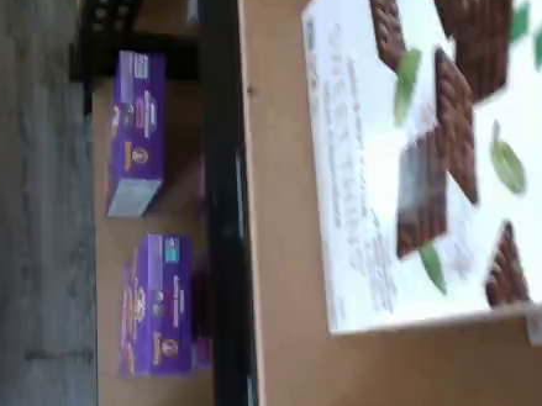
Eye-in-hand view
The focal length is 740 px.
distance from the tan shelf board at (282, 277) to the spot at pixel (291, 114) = 7.1 cm
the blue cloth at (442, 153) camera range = Blue cloth not visible
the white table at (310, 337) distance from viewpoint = Not in this picture
